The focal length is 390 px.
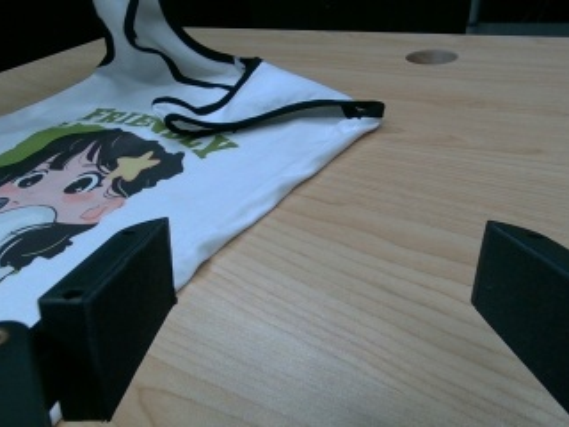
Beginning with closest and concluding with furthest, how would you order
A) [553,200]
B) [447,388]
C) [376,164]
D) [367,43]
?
[447,388] → [553,200] → [376,164] → [367,43]

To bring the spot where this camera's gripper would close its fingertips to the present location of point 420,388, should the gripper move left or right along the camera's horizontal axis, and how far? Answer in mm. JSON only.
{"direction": "right", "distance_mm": 35}

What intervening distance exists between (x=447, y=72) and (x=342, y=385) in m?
0.313

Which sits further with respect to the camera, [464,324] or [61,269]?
[61,269]

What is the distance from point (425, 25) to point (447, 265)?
5.692 ft

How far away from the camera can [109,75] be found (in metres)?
0.422

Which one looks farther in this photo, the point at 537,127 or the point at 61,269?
the point at 537,127

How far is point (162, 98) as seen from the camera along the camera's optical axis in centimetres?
33.8

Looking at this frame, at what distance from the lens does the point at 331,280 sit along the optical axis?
0.169 metres

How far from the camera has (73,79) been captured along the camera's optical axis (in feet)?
1.567

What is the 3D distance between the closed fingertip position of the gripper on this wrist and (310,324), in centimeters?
5.5

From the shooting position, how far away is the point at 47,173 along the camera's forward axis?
0.278 m

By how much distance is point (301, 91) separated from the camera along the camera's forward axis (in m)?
0.299

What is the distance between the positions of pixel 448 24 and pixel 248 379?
6.059 ft

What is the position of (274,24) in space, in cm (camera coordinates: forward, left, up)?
(141.8, 3.6, 69.8)

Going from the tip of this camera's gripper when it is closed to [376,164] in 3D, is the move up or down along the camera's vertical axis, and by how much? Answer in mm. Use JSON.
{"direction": "up", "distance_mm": 37}

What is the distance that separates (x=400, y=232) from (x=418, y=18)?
1.705 m

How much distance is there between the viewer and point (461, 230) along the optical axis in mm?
184

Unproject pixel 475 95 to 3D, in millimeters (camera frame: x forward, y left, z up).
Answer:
(302, -151, 93)

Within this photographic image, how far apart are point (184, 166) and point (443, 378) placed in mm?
200

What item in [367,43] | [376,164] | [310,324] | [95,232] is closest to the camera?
[310,324]

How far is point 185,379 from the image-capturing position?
5.50 inches

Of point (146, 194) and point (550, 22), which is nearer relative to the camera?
point (146, 194)

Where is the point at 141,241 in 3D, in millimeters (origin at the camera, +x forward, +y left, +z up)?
(84, 31, -6)

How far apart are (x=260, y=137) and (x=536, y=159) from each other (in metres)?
0.176

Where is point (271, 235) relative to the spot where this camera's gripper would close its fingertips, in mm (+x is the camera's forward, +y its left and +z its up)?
(85, 16, -5)

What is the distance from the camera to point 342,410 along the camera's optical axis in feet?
0.409
